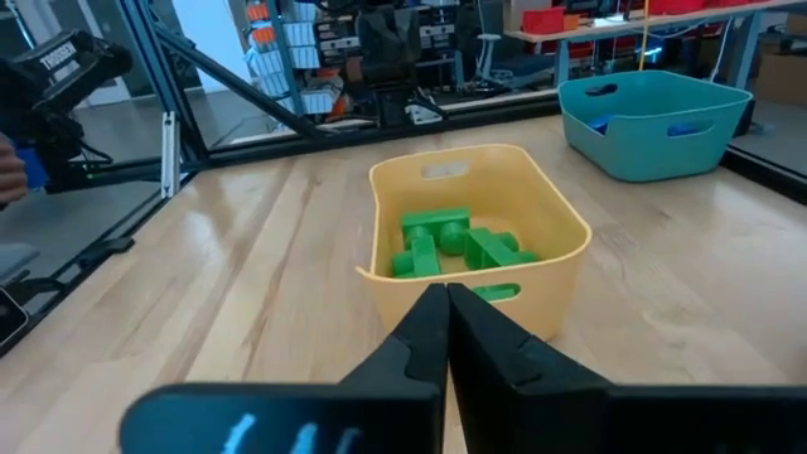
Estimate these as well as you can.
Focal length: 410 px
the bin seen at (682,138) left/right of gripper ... right
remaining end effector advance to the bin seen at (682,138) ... 0.311m
